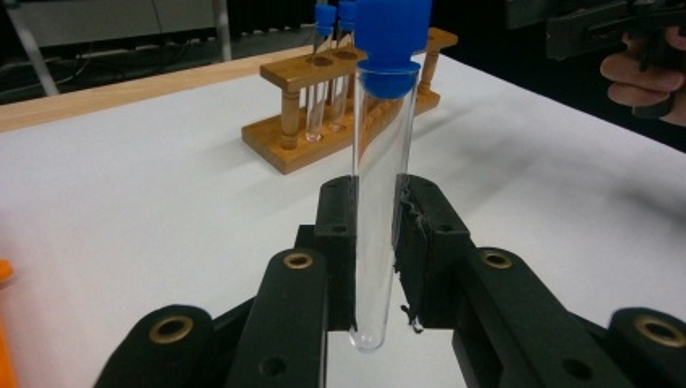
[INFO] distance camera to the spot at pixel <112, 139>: 0.32 metres
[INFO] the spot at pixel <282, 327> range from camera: 0.05 metres
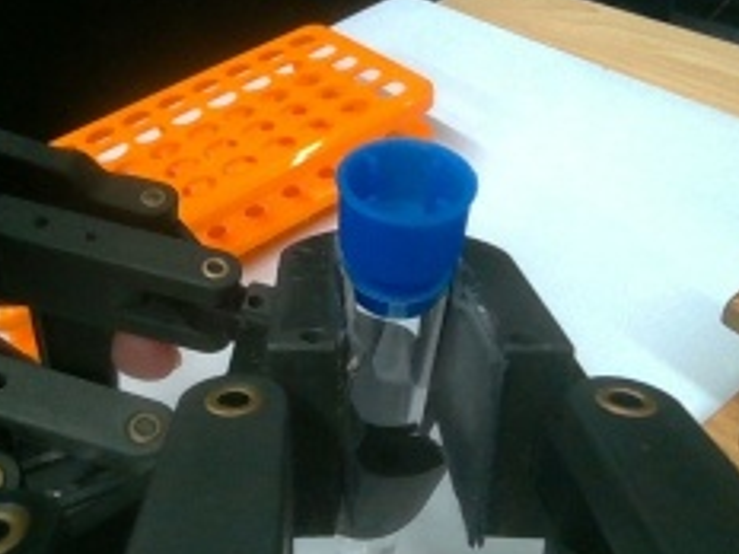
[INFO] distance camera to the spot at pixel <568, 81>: 0.43 metres
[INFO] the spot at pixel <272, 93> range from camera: 0.38 metres
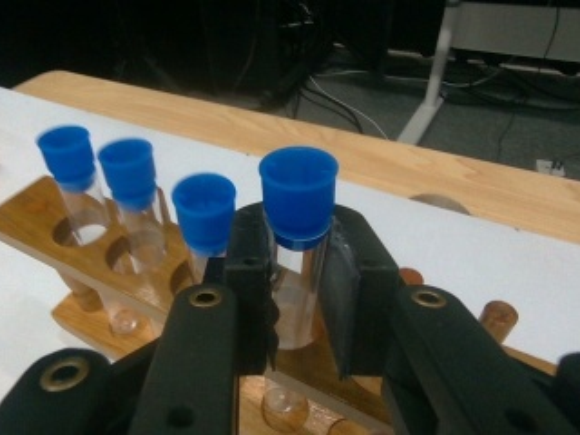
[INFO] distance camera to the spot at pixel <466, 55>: 1.84 metres
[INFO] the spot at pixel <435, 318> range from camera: 0.07 metres
